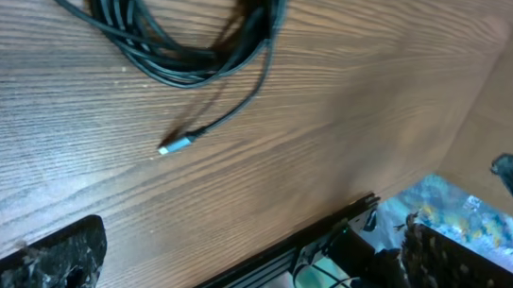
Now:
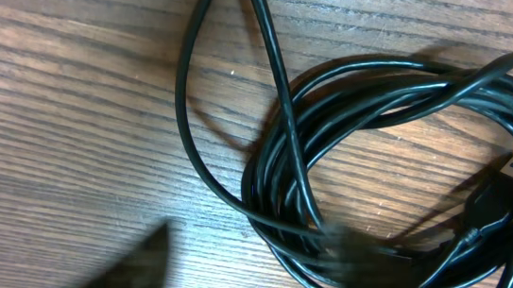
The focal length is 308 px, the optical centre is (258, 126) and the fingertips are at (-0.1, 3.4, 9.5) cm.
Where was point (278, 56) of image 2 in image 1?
out of view
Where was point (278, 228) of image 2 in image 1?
[128, 38]
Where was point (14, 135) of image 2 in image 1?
out of view
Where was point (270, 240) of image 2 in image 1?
[124, 46]
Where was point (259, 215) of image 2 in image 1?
[112, 28]
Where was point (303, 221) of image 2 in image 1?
[146, 35]
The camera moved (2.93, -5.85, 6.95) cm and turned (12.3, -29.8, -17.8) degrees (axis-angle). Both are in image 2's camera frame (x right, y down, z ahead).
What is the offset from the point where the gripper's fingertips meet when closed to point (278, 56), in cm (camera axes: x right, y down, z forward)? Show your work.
Match in image 1: out of view, so can't triangulate
Estimated depth ≈ 11.1 cm
Right of the camera = (x - centre x) × depth / focal length = (278 - 258) × 11.1 / 308 = 0.7 cm
Down from the camera = (y - centre y) × depth / focal length = (56 - 126) × 11.1 / 308 = -2.5 cm
Offset = (right, down, depth) - fingertips = (0.7, -2.5, 11.1) - (-0.1, 3.4, 9.5) = (0.8, -5.9, 1.6) cm
Between the fingers? no
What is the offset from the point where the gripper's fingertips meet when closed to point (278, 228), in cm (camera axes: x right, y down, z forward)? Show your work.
Match in image 1: (128, 38)
Lens distortion: small
With the camera's turn undone = (128, 38) rotated by (-12.3, 29.8, 17.8) degrees = (315, 102)
Parallax in y = 102 - 228 = -126 px
Pixels from centre = 102 - 126 = -24 px
Depth = (focal length × move down - pixels from centre × move ahead) / parallax = (308 × (-5.85) - (-24) × 6.95) / (-126) = (-1801.8 - (-166.8)) / (-126) = -1635 / (-126) = 13.0 cm
Right of the camera = (x - centre x) × depth / focal length = (278 - 258) × 13.0 / 308 = 0.8 cm
Down from the camera = (y - centre y) × depth / focal length = (228 - 126) × 13.0 / 308 = 4.3 cm
Offset = (right, down, depth) - fingertips = (0.8, 4.3, 13.0) - (-0.1, 3.4, 9.5) = (0.9, 0.9, 3.5) cm
Between the fingers? no
